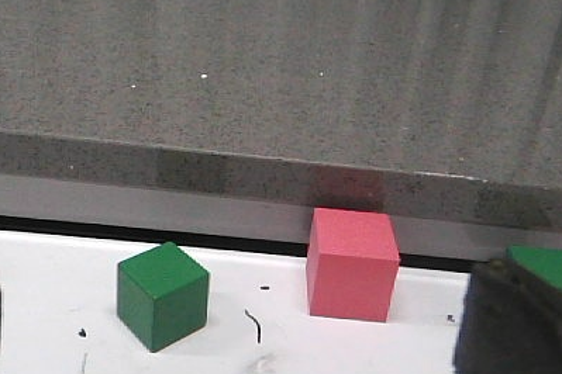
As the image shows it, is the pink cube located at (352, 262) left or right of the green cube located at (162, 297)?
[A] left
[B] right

[B] right

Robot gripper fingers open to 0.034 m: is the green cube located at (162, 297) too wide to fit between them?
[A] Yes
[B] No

[A] Yes

